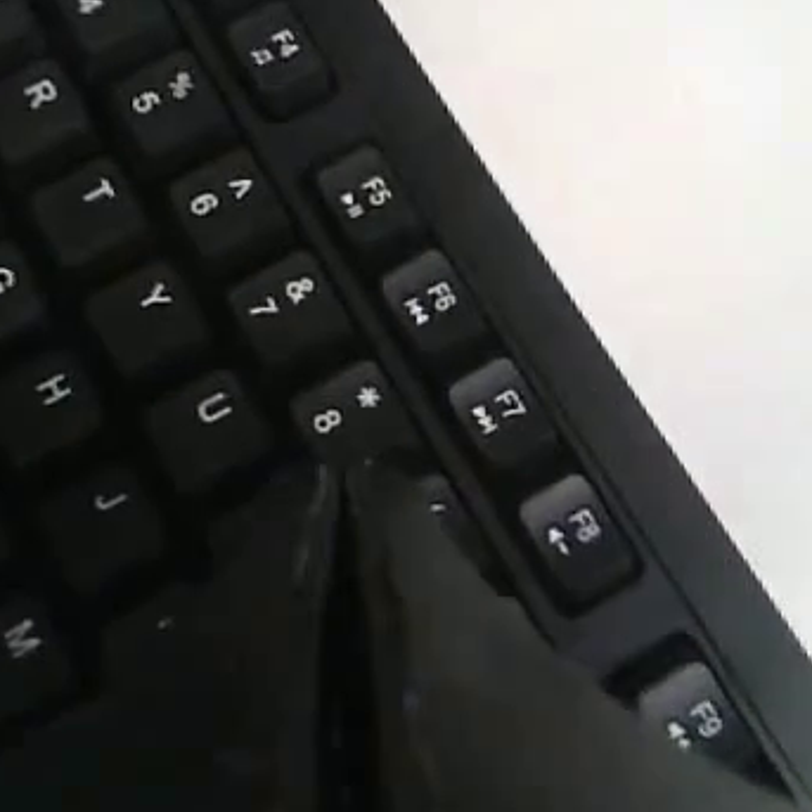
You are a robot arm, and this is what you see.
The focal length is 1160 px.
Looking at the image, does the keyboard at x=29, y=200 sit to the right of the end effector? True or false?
False
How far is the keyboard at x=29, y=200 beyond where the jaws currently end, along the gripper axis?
2.9 inches
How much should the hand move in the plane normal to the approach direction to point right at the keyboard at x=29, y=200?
1.8 inches left; 0.9 inches up
